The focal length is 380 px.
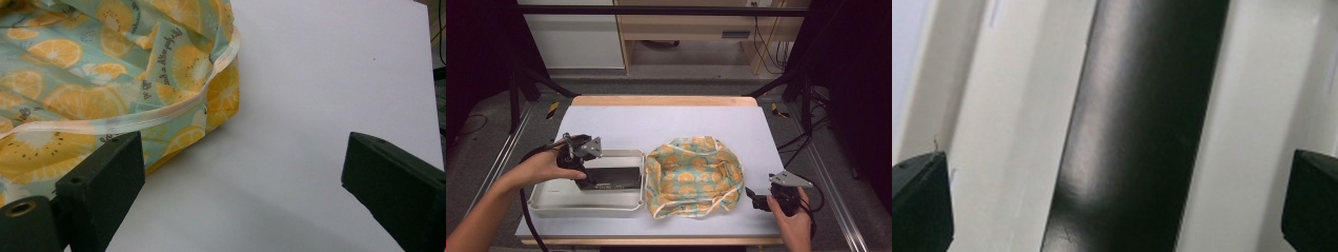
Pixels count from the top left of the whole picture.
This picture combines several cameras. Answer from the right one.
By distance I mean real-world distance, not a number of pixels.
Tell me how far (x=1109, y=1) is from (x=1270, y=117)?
3.94 inches

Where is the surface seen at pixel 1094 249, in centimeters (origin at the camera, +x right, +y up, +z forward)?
(-0.8, -4.5, 13.8)

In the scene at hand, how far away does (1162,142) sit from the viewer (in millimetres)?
141

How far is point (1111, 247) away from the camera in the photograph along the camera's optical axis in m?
0.138

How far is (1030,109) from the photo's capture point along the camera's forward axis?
0.665ft

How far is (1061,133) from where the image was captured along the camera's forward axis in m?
0.200

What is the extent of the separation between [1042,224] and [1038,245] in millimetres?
11

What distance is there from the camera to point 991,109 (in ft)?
0.669

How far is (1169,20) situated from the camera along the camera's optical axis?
14.6 cm

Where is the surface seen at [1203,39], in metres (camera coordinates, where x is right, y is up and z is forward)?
(0.032, 0.031, 0.145)

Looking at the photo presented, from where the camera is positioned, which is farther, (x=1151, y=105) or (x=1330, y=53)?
(x=1330, y=53)

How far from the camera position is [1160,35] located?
0.478ft

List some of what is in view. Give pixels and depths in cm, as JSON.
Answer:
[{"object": "tray", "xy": [967, 94], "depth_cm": 20.5}, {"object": "long black box", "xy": [1143, 136], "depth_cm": 14.2}]

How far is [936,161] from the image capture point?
0.282ft

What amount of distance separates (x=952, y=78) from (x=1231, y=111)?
0.474 feet

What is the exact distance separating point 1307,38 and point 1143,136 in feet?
0.362

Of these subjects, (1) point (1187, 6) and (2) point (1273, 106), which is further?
(2) point (1273, 106)
